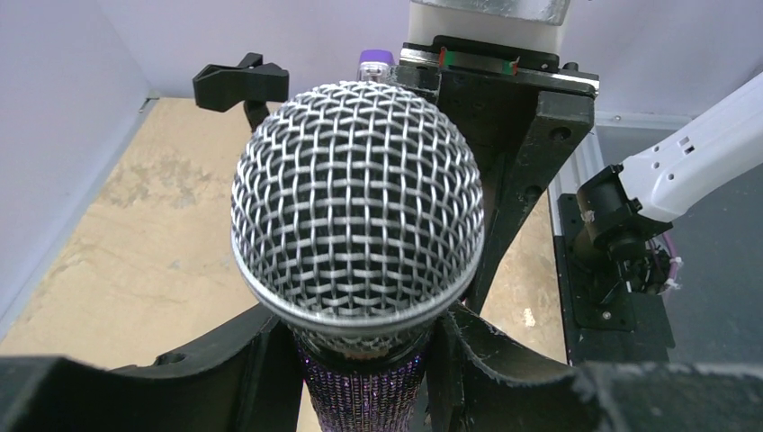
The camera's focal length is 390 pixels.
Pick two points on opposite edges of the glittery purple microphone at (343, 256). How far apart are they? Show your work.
Real size ≈ 5.1 cm
Opposite edges: (235, 256), (479, 256)
Size in pixels = 479 - 235 = 244 px
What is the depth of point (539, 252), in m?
0.533
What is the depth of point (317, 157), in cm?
7.2
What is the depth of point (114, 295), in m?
0.514
